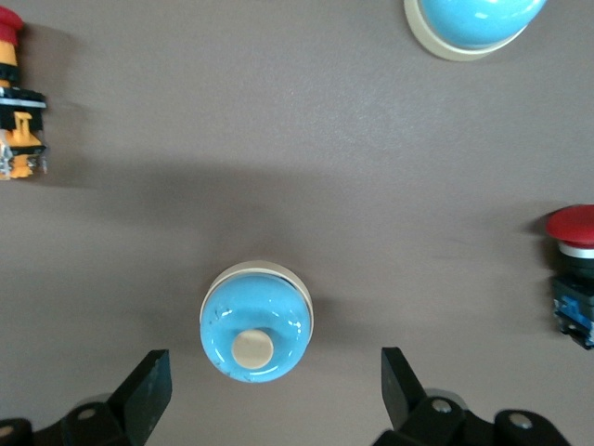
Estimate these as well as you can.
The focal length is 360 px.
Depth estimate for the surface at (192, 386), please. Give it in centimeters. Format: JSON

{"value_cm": 21.9}

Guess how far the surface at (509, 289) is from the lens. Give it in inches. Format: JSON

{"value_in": 8.4}

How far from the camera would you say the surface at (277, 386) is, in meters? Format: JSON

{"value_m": 0.221}

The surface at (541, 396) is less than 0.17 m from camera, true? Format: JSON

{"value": false}

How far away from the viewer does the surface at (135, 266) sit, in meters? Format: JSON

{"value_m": 0.203}

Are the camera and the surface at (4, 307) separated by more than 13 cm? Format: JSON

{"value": true}

